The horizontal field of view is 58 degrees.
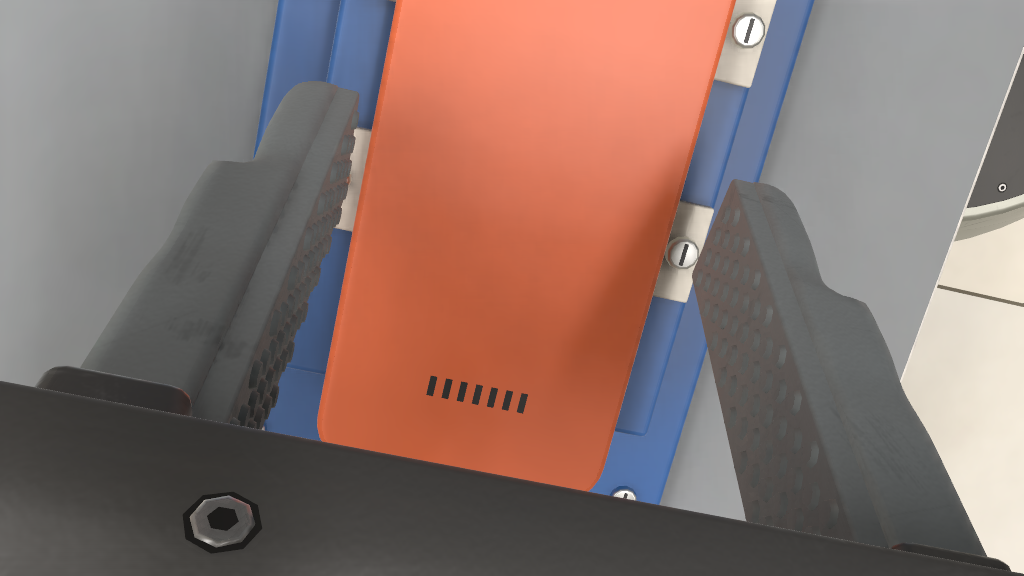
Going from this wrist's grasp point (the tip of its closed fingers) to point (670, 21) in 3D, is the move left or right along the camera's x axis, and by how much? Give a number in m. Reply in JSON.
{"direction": "right", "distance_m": 0.024}

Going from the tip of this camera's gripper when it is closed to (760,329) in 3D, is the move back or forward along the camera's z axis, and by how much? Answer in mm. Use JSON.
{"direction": "back", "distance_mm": 27}

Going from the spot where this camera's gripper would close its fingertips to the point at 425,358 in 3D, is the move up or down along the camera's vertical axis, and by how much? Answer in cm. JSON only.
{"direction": "down", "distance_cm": 3.0}

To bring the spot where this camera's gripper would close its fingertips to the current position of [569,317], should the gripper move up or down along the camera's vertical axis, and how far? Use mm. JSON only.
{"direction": "down", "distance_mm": 22}

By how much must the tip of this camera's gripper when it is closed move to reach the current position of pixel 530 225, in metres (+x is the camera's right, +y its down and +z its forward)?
(0.000, 0.005, 0.021)

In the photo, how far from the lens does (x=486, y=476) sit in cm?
6.7

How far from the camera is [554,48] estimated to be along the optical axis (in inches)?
6.45

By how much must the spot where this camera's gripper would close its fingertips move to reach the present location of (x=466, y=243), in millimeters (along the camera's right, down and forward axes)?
(-12, 8, 21)

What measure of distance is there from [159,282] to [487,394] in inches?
3.71

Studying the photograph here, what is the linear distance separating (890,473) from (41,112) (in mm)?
186

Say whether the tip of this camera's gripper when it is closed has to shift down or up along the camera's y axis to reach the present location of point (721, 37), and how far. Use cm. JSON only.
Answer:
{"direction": "up", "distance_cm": 2.8}

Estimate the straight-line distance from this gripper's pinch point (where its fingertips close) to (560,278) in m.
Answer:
0.028

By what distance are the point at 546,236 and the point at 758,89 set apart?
0.211ft

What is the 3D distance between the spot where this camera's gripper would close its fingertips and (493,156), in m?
0.020

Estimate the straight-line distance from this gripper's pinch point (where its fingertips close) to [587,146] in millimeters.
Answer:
22

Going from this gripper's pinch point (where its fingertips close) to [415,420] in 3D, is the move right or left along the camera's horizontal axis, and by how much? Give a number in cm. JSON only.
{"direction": "left", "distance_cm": 2.3}

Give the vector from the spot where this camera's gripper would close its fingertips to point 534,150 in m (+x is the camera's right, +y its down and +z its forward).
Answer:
(0.000, -0.009, 0.017)

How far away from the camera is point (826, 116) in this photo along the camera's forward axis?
0.700ft

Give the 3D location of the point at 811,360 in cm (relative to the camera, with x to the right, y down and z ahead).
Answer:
(3.6, 0.9, 11.2)

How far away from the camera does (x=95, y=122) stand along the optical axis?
20.5 cm
